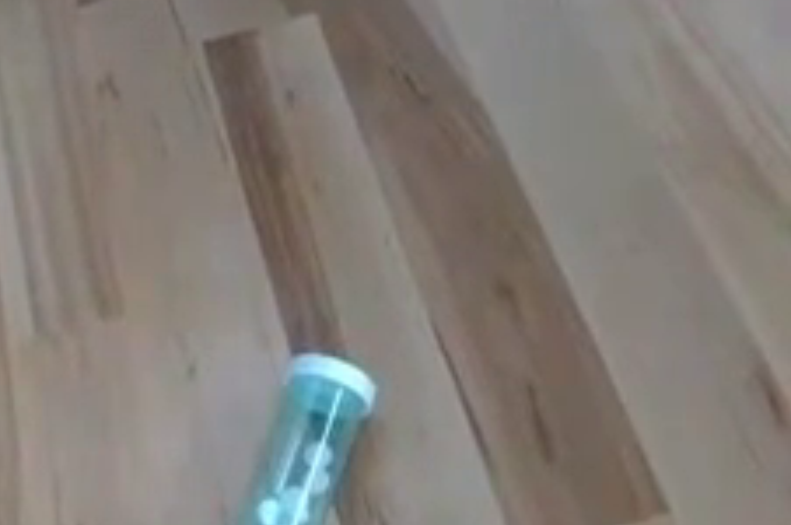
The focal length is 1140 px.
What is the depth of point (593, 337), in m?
0.340
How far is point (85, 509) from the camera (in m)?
0.334
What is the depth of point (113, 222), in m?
0.389
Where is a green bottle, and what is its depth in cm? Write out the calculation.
Pixel: (299, 467)
Opposite edges: (260, 459), (340, 486)
Size in pixels = sqrt((340 - 260)^2 + (486 - 459)^2) = 84 px
Physical size ≈ 2.4 cm
Distance = focal length * physical size / size in pixels = 1140 * 2.4 / 84 = 32.6 cm
